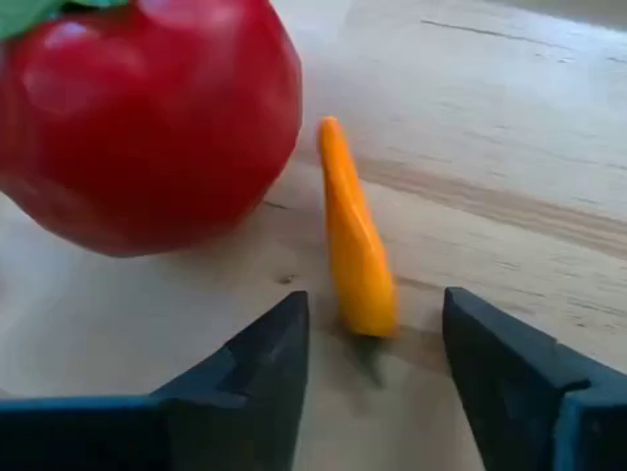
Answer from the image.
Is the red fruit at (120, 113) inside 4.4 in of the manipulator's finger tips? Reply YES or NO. YES
